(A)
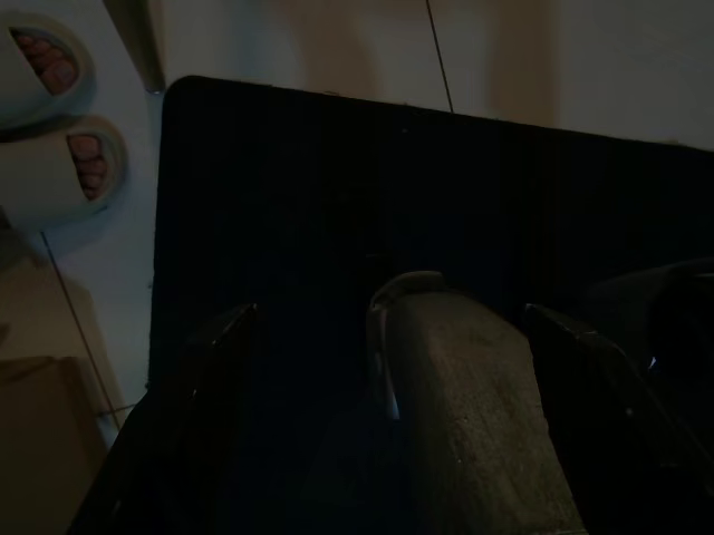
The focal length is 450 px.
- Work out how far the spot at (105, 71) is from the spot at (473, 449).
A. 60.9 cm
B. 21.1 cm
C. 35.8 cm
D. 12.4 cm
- A
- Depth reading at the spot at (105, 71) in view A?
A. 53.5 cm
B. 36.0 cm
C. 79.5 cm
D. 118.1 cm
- A
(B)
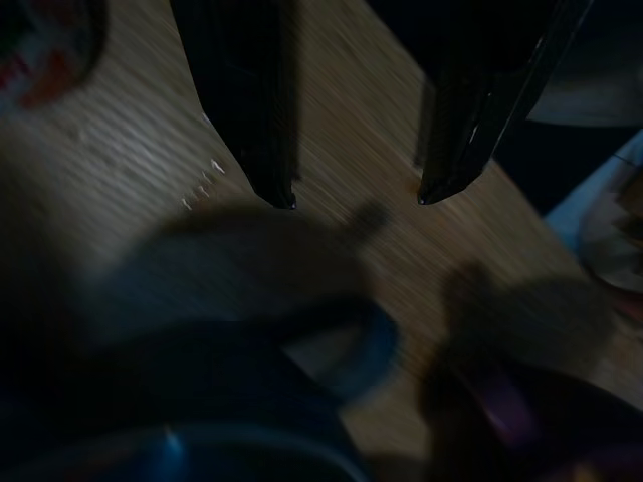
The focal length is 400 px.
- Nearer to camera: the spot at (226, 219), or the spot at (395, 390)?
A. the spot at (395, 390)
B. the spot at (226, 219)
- B
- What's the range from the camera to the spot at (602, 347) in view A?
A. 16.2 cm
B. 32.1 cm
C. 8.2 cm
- C
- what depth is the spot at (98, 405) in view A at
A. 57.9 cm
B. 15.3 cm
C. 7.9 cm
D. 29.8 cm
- A
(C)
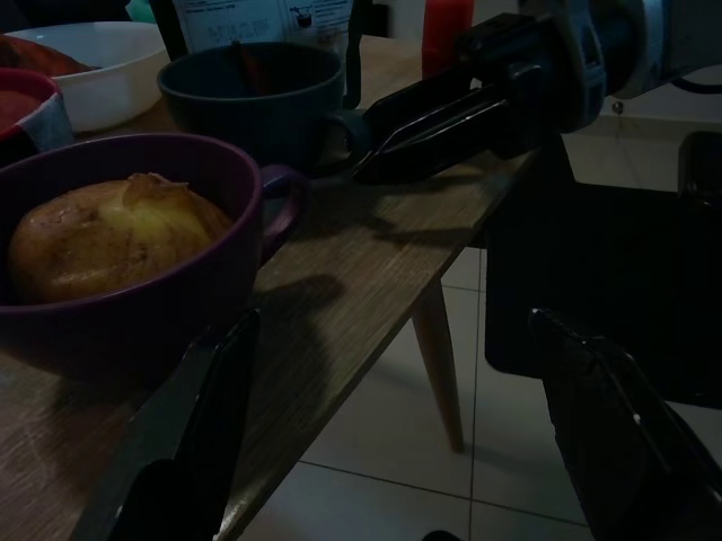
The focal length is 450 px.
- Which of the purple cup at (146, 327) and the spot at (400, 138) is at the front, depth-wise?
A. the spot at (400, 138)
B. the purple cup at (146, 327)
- B
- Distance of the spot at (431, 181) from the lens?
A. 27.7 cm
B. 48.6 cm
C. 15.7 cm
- A
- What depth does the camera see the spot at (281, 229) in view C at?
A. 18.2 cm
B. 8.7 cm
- A
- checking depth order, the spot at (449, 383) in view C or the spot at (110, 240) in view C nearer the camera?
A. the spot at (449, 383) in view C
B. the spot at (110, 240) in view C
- B
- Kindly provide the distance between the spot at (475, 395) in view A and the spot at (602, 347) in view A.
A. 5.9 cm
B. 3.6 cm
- A
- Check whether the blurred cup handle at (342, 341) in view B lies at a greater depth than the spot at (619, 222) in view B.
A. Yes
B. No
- B
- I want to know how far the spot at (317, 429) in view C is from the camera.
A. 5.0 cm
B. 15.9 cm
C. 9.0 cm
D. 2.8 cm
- B
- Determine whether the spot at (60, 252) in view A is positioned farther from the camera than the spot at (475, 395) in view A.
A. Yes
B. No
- A
